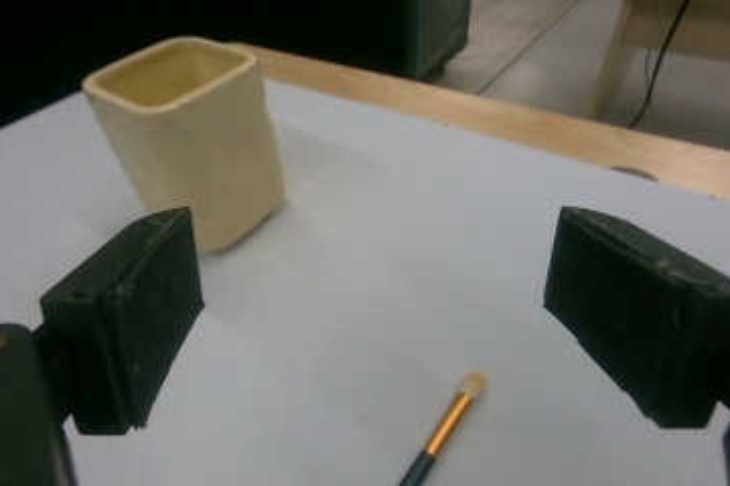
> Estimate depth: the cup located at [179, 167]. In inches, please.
approximately 9.6 in
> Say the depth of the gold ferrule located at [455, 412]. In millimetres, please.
approximately 206 mm
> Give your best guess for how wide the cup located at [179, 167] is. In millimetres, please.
approximately 96 mm
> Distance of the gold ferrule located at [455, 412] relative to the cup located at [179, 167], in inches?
approximately 7.5 in
